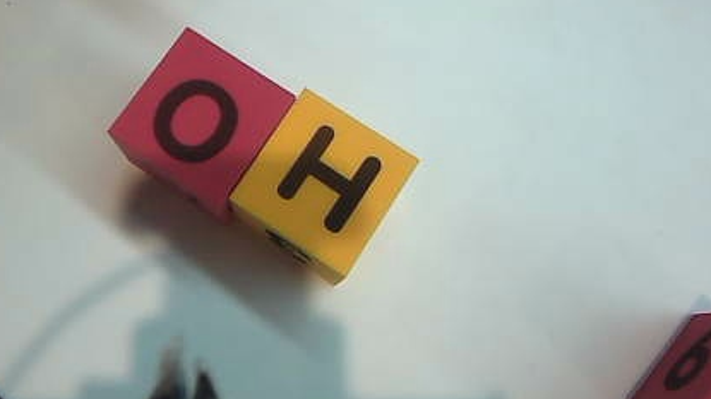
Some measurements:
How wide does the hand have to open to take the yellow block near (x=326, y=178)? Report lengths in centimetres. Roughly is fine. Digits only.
5

